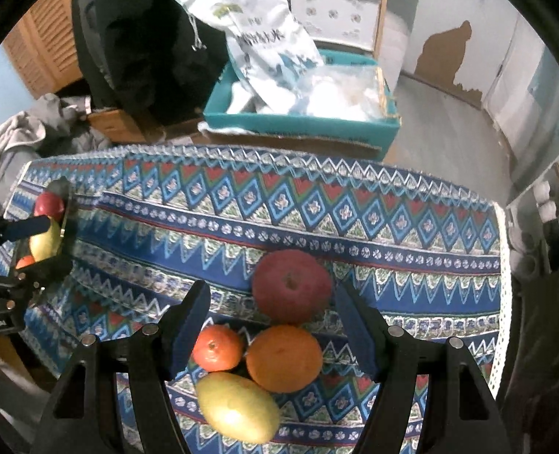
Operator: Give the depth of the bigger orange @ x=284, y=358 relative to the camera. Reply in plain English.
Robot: Roughly 0.158 metres.
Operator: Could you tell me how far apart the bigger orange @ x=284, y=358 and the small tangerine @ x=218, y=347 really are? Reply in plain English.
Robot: About 0.059 metres, straight-line.
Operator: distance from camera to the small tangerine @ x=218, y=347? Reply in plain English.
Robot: Somewhere near 0.171 metres.
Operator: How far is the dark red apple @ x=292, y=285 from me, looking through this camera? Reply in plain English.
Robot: Its depth is about 0.179 metres.
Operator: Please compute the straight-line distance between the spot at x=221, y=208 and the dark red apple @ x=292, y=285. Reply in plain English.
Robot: Looks like 0.135 metres.
